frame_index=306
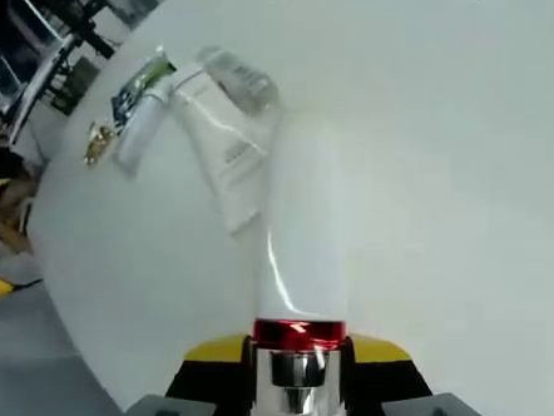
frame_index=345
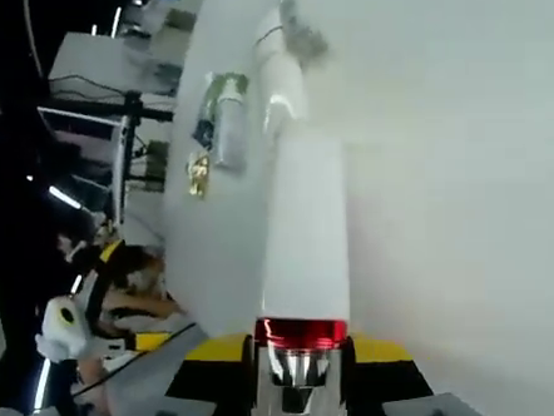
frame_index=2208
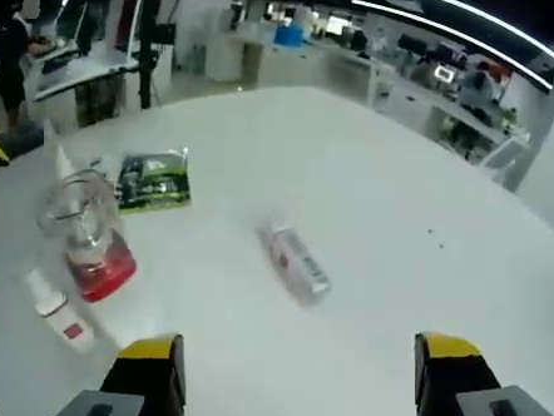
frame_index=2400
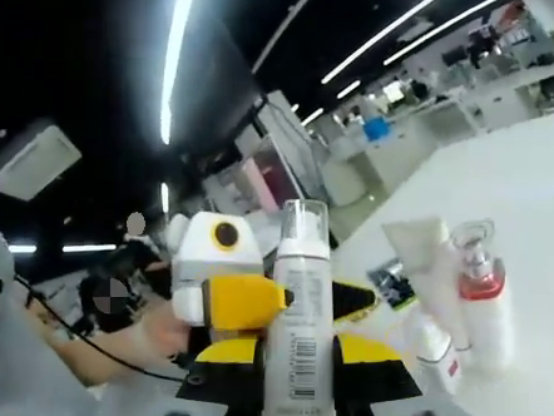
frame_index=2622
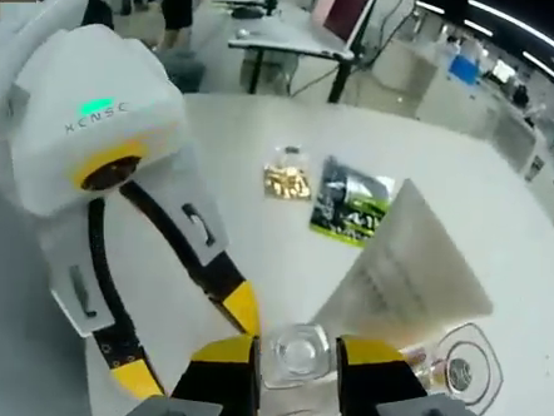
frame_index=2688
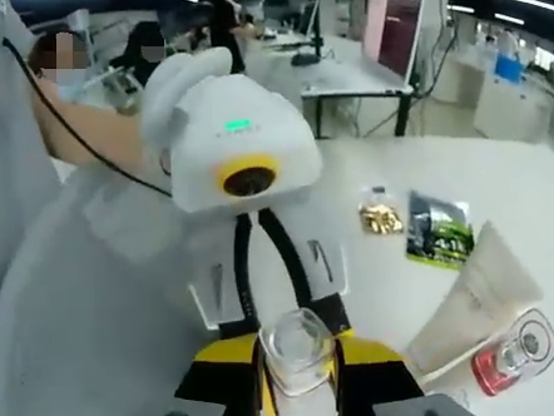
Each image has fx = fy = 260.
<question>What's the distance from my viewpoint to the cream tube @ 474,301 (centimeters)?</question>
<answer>13.0</answer>
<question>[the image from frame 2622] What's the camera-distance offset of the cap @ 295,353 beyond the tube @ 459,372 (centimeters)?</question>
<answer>4.5</answer>
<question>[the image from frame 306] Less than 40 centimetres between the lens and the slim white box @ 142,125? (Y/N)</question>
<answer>Y.</answer>
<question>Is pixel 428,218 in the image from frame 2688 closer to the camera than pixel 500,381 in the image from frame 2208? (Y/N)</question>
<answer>N.</answer>
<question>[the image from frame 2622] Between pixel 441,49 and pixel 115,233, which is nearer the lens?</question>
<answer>pixel 115,233</answer>
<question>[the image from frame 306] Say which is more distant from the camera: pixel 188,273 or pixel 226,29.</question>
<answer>pixel 226,29</answer>
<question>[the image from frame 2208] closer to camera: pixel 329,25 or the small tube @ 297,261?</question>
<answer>small tube @ 297,261</answer>
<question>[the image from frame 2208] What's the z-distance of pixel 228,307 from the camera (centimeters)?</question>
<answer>24.1</answer>
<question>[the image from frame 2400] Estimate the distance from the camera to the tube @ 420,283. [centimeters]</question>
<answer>20.3</answer>
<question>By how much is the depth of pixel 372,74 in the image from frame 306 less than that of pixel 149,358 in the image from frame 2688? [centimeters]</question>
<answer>6.0</answer>
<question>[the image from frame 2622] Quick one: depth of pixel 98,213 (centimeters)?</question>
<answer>10.7</answer>
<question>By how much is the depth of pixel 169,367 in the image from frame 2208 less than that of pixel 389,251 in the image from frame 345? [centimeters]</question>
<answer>6.7</answer>
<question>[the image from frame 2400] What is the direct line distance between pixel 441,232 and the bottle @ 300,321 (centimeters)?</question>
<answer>13.5</answer>
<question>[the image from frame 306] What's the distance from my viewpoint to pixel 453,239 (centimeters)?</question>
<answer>13.2</answer>
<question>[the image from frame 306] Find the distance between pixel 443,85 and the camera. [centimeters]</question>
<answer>16.5</answer>
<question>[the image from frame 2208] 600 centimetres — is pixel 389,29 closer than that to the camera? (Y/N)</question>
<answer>Y.</answer>
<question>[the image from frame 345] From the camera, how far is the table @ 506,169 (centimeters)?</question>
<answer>8.9</answer>
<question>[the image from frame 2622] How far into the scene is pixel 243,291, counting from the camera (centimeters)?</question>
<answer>15.1</answer>
